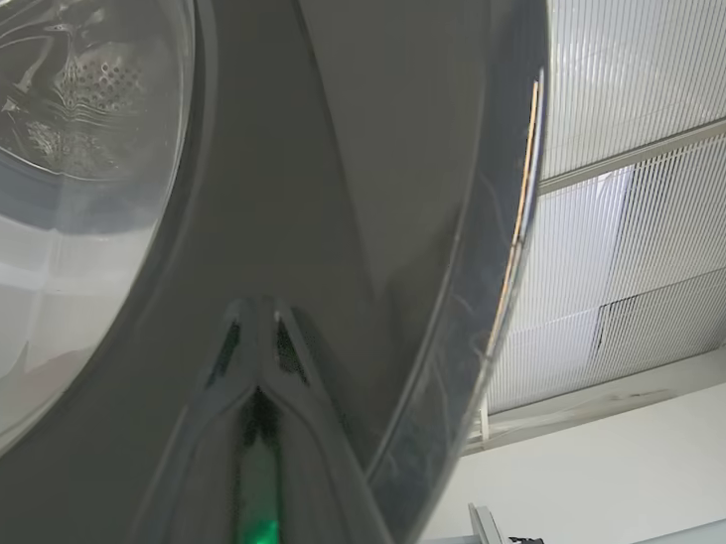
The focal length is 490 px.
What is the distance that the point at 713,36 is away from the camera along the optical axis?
1.522 meters

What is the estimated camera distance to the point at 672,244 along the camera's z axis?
2098 millimetres

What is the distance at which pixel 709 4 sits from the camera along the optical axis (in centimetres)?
145.7

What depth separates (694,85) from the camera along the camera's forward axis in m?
1.625

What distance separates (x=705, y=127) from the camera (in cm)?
174.0

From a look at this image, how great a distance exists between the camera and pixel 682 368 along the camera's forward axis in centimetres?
273.2
